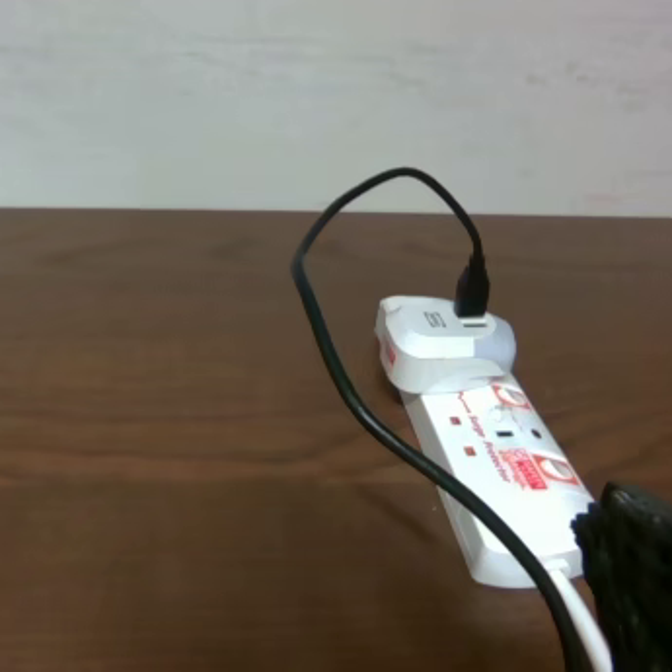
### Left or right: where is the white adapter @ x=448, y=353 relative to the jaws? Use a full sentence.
Relative to the end effector, the white adapter @ x=448, y=353 falls on the right.

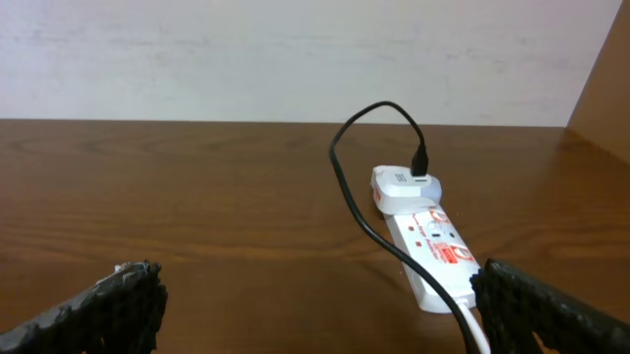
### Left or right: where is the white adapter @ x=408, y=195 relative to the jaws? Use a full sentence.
Relative to the end effector, the white adapter @ x=408, y=195 falls on the right.

